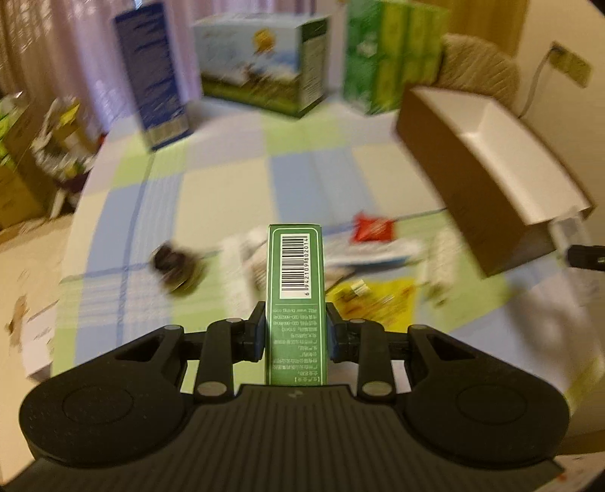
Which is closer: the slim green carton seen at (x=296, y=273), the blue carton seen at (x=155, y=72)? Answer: slim green carton
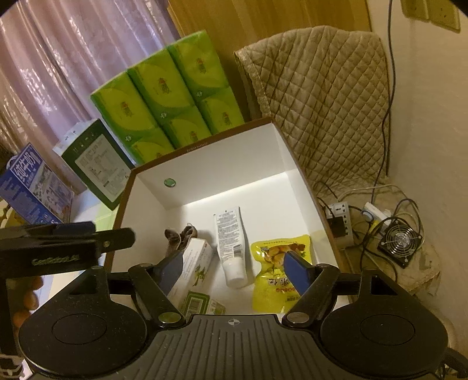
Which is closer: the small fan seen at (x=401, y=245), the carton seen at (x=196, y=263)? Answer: carton
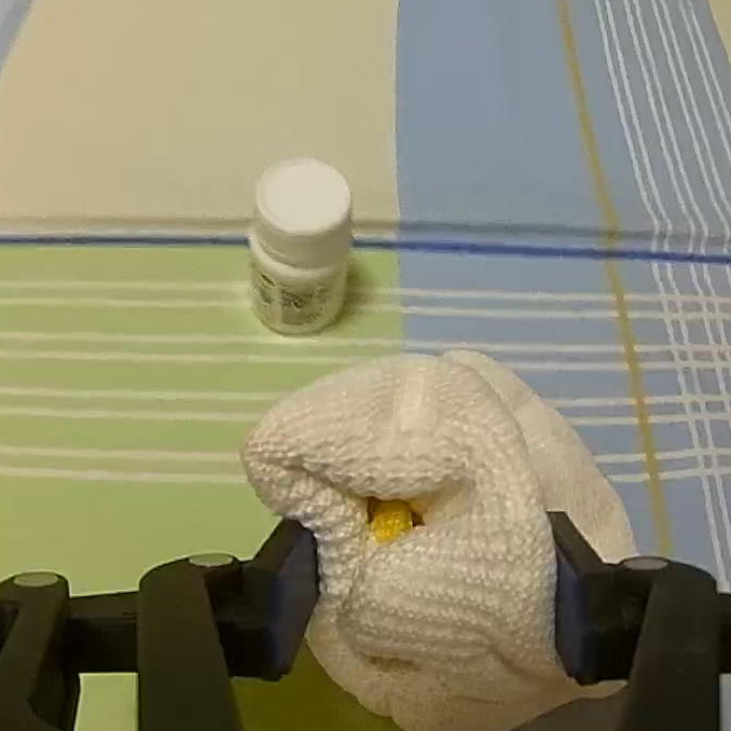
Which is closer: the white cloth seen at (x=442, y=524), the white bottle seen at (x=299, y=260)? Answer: white cloth
